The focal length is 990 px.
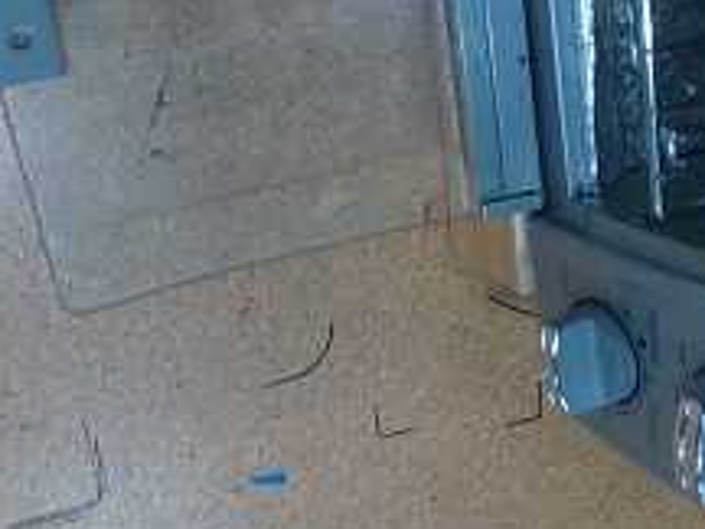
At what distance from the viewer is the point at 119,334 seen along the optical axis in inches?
15.97

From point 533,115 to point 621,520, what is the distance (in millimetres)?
264

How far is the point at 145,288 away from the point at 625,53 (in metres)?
0.20

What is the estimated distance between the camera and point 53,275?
388mm

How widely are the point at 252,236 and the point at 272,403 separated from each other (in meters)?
0.08

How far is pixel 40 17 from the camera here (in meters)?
0.30

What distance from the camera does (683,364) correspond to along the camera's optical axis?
1.010 ft

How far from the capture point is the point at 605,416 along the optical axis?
35.2cm

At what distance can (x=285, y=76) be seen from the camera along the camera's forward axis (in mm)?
394

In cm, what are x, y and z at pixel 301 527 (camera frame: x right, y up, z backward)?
(-2.3, -12.0, -46.3)

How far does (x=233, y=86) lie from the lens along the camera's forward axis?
0.39 m

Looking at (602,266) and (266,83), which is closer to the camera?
(602,266)

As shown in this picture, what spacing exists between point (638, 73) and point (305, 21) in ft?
0.42

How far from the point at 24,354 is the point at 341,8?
185mm

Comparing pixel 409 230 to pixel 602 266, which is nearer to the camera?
pixel 602 266

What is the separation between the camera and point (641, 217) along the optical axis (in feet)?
1.07

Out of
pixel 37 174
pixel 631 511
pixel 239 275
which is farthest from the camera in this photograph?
pixel 631 511

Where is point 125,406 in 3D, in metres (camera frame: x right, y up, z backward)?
(-0.094, -0.059, -0.416)

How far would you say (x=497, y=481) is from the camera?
49.2cm

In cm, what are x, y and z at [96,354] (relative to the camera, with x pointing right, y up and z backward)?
(-10.3, -3.6, -40.5)

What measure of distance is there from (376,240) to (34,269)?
141 mm

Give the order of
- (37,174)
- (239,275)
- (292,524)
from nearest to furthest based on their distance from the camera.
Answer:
(37,174) < (239,275) < (292,524)

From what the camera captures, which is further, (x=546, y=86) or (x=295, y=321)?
(x=295, y=321)
